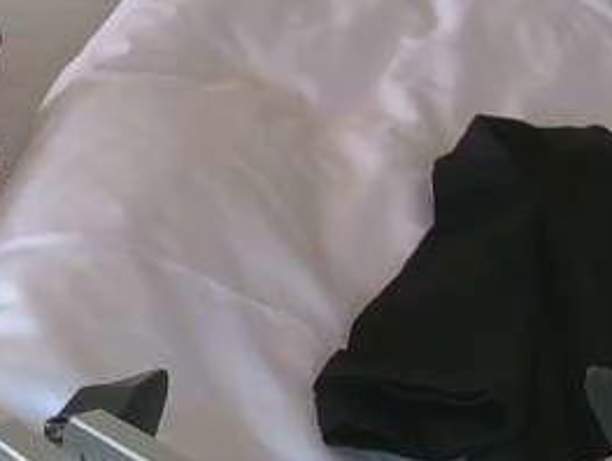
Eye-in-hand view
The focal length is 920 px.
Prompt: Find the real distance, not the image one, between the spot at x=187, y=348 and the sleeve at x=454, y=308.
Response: 0.130m.

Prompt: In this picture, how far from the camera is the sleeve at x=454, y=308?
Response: 0.422m.

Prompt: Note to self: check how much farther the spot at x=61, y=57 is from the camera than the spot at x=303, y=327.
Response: 0.593m.

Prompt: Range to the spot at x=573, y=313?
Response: 0.423m.

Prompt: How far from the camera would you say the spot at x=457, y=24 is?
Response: 0.738m.

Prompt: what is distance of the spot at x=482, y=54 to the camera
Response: 0.704m.

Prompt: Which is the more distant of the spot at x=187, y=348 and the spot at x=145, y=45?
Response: The spot at x=145, y=45.

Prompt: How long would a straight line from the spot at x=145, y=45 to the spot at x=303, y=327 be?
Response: 0.275m.

